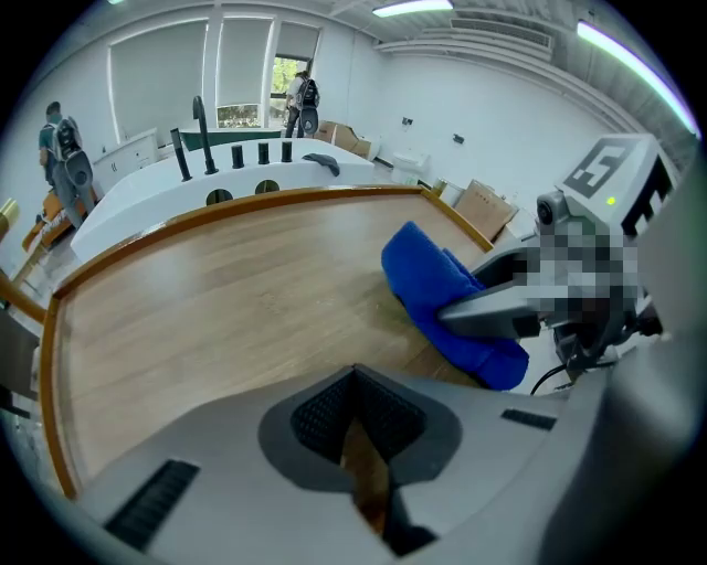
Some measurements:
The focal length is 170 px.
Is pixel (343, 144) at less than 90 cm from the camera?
no
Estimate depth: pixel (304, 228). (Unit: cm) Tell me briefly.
Estimated at 17.2 cm.
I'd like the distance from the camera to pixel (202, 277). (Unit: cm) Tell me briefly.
That's 11.3 cm.
